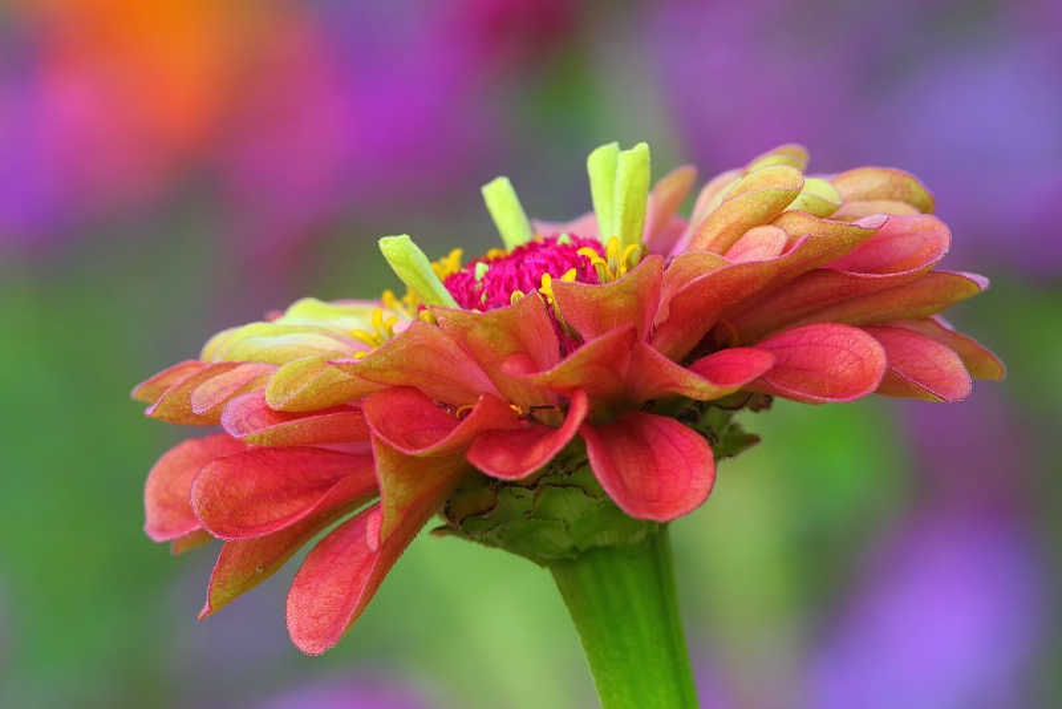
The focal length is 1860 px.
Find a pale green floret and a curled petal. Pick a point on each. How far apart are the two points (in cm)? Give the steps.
Pale green floret: pixel (631, 195), depth ~ 17.2 cm
Curled petal: pixel (276, 489), depth ~ 15.2 cm
Difference across the image ~ 3.9 cm
Depth difference = 17.2 - 15.2 = 2.0 cm
Distance = sqrt(difference across the image**2 + depth difference**2) = sqrt(3.9**2 + 2.0**2) = 4.4 cm
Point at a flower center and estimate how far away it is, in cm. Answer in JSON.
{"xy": [522, 271], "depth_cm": 17.0}
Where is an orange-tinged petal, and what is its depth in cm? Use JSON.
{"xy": [903, 300], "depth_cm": 15.8}
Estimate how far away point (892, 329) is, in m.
0.158
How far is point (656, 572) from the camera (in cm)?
16.2
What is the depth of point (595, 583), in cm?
16.1
